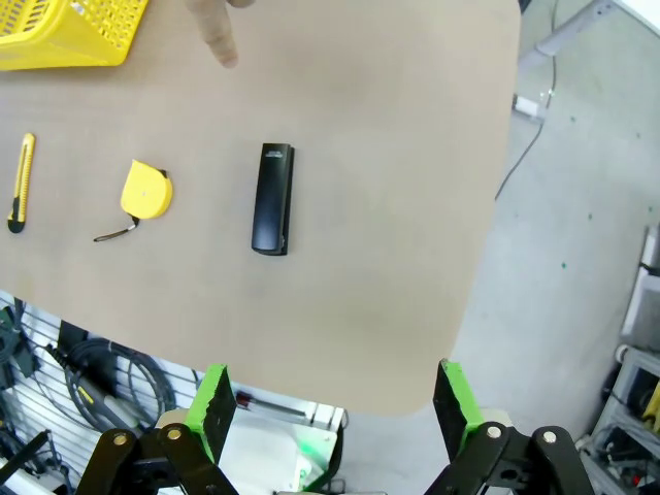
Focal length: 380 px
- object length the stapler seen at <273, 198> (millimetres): 112
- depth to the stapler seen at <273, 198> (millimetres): 362
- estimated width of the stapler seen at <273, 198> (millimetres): 34
